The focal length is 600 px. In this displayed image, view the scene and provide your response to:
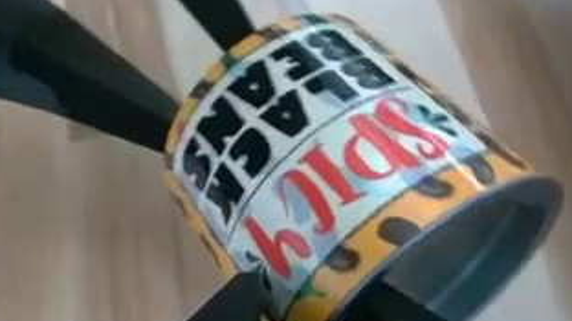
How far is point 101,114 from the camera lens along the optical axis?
0.129m

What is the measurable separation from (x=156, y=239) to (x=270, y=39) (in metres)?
0.079

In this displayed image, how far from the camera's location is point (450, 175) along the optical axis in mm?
98

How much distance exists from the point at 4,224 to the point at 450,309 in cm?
13.3

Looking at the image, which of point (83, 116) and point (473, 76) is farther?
point (473, 76)

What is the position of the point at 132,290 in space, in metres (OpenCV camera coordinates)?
(-0.044, 0.037, 0.167)

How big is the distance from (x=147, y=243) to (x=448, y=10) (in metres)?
0.128

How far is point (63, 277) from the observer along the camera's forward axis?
0.556 ft

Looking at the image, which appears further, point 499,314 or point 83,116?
point 499,314

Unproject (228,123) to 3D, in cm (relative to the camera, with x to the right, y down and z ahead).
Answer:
(-1.1, -0.7, 11.7)

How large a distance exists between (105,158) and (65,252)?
0.108 feet

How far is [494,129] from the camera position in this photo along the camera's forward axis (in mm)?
187

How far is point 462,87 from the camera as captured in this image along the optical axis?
0.642 ft

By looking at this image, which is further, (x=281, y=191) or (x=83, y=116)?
(x=83, y=116)

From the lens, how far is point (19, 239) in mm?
177

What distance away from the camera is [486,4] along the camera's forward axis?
21.2cm

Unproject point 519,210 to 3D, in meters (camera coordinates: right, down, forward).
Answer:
(0.046, 0.010, 0.121)

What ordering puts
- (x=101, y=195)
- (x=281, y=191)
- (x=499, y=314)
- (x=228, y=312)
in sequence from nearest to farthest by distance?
1. (x=228, y=312)
2. (x=281, y=191)
3. (x=499, y=314)
4. (x=101, y=195)

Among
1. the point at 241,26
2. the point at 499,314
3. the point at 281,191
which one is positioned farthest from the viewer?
the point at 499,314

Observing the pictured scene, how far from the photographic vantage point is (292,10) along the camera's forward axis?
0.710ft

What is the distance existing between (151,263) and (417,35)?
0.116 m

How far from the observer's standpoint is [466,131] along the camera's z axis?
4.25 inches

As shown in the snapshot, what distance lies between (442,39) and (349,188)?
122mm
